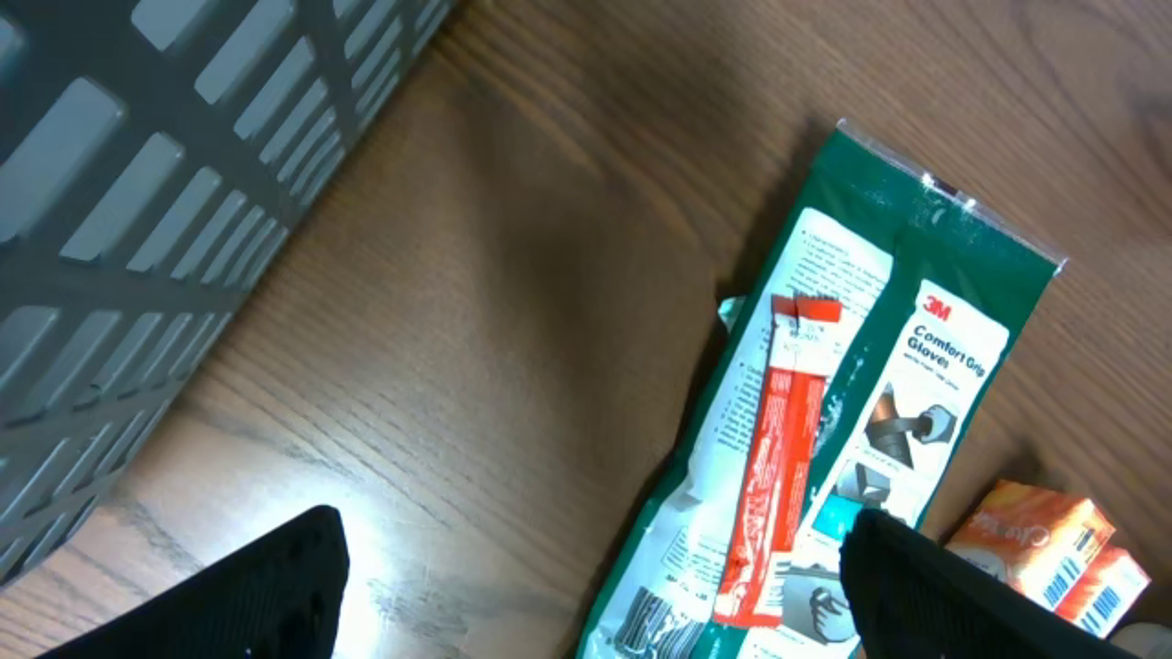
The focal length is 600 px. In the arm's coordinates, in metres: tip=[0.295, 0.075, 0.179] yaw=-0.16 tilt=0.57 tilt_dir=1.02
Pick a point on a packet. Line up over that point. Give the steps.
Packet: at (1101, 597)
Going straight down, the gripper lands at: (491, 428)
Offset right in the image ≈ 0.289 m
Offset up in the image ≈ -0.079 m
Image right, in the arm's axes = (cos(yaw), sin(yaw)) = (cos(-0.16), sin(-0.16)) = (0.987, -0.159)
Image up, in the arm's axes = (-sin(yaw), cos(yaw)) = (0.159, 0.987)
Move = offset right × image right + offset up × image up = 0.289 × (0.987, -0.159) + (-0.079) × (0.159, 0.987) = (0.273, -0.124) m
Target = tip + move = (0.295, 0.075) + (0.273, -0.124) = (0.568, -0.049) m
Distance to move = √(0.273² + (-0.124)²) = 0.300 m
Lined up before moving (within 0.02 m)? 0.300 ≥ 0.02, so no
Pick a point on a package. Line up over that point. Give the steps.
Package: at (892, 248)
Going straight down, the gripper lands at: (491, 428)
Offset right in the image ≈ 0.179 m
Offset up in the image ≈ 0.086 m
Image right, in the arm's axes = (cos(yaw), sin(yaw)) = (cos(-0.16), sin(-0.16)) = (0.987, -0.159)
Image up, in the arm's axes = (-sin(yaw), cos(yaw)) = (0.159, 0.987)
Move = offset right × image right + offset up × image up = 0.179 × (0.987, -0.159) + 0.086 × (0.159, 0.987) = (0.190, 0.056) m
Target = tip + move = (0.295, 0.075) + (0.190, 0.056) = (0.485, 0.131) m
Distance to move = √(0.190² + 0.056²) = 0.198 m
Lined up before moving (within 0.02 m)? 0.198 ≥ 0.02, so no
